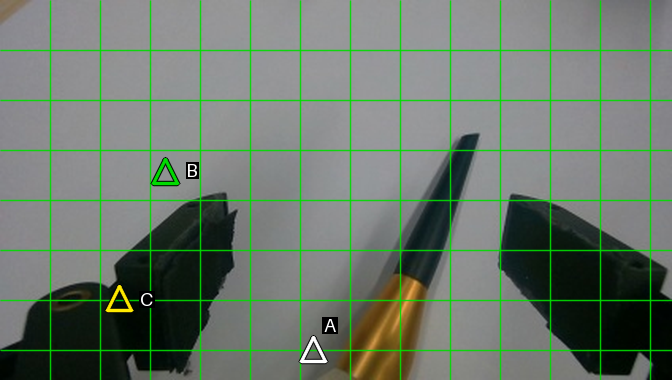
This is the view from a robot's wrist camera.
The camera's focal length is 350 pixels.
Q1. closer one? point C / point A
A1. point C

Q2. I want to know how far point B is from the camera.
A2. about 7.7 inches

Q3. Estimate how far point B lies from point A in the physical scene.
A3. about 5.0 inches

